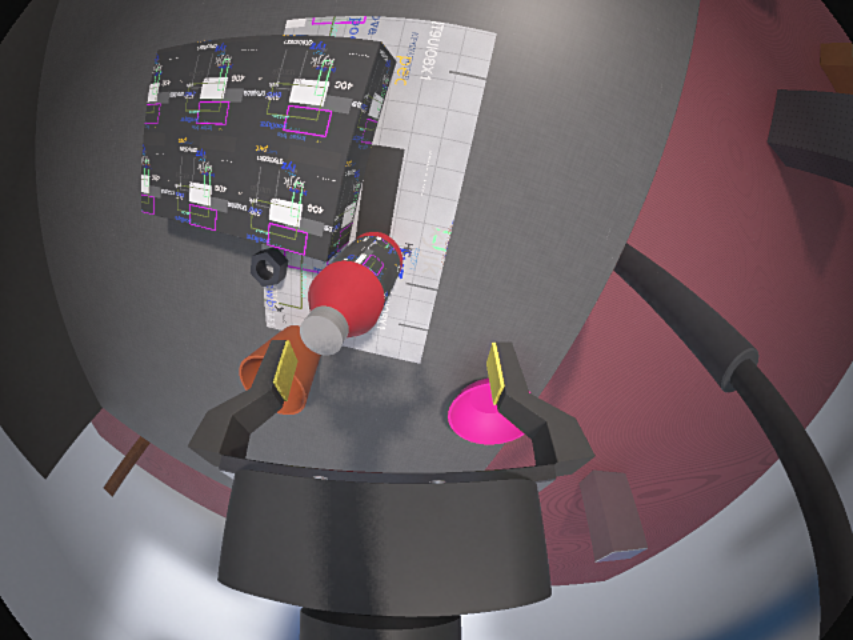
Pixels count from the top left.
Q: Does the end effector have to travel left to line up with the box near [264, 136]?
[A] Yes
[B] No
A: A
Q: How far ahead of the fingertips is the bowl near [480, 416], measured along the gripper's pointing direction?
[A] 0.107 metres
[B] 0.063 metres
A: A
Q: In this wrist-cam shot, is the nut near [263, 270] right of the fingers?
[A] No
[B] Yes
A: A
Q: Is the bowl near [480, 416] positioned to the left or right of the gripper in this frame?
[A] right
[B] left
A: A
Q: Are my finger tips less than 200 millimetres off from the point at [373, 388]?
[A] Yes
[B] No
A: B
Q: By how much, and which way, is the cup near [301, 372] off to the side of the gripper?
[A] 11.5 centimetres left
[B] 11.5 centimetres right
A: A
